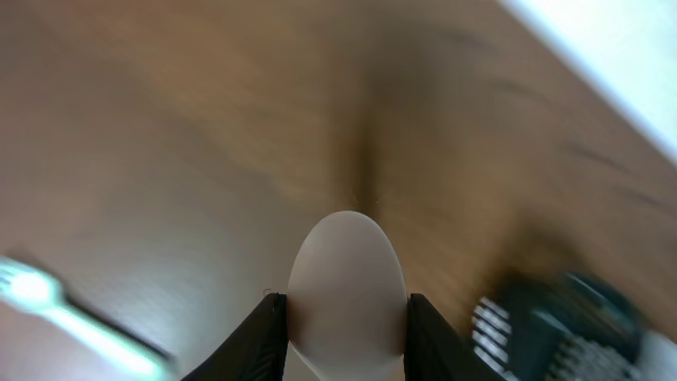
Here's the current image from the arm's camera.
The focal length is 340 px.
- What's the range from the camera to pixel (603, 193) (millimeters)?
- Its depth is about 430 millimeters.
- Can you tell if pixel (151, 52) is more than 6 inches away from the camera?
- yes
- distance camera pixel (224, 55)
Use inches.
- It's roughly 12.9 inches from the lens.
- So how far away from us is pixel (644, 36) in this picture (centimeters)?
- It's 35.7 centimeters away.
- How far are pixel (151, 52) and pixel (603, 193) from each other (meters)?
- About 0.534 meters apart.
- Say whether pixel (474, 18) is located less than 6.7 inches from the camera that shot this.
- no
